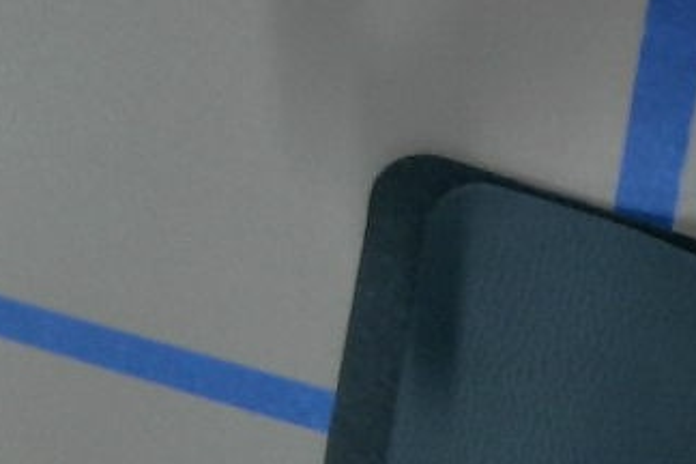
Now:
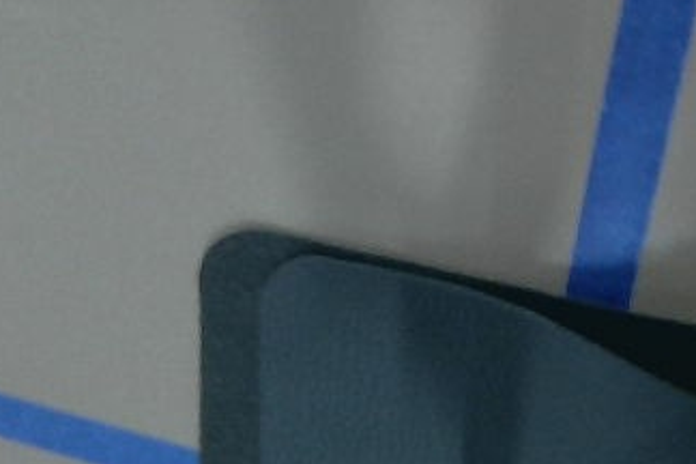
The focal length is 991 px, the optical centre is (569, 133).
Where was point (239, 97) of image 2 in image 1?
[314, 37]
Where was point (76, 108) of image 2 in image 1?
[170, 53]
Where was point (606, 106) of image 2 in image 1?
[647, 32]
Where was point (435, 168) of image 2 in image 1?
[490, 98]
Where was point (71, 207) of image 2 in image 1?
[165, 146]
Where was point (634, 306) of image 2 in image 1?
[677, 225]
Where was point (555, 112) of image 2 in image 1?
[600, 40]
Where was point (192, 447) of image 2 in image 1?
[271, 375]
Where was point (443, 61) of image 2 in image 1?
out of view
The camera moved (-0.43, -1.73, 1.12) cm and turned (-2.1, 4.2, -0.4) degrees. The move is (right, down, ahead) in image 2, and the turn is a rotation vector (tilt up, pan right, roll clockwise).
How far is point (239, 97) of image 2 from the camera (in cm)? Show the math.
Same point in image 1: (314, 37)
Lens distortion: small
Without the rotation = (314, 37) rotated by (2.1, -4.2, 0.4) degrees = (234, -4)
Disparity in y = -4 - 97 = -101 px
Pixels from centre = -4 - 133 = -137 px
Depth = (focal length * move down - pixels from centre * move ahead) / disparity = (991 * (-1.73) - (-137) * 1.12) / (-101) = (-1714.43 - (-153.44)) / (-101) = -1560.99 / (-101) = 15.5 cm
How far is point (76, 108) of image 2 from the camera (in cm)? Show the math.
Same point in image 1: (170, 53)
Lens distortion: small
Without the rotation = (170, 53) rotated by (2.1, -4.2, 0.4) degrees = (82, 10)
Disparity in y = 10 - 108 = -98 px
Pixels from centre = 10 - 133 = -123 px
Depth = (focal length * move down - pixels from centre * move ahead) / disparity = (991 * (-1.73) - (-123) * 1.12) / (-98) = (-1714.43 - (-137.76)) / (-98) = -1576.67 / (-98) = 16.1 cm
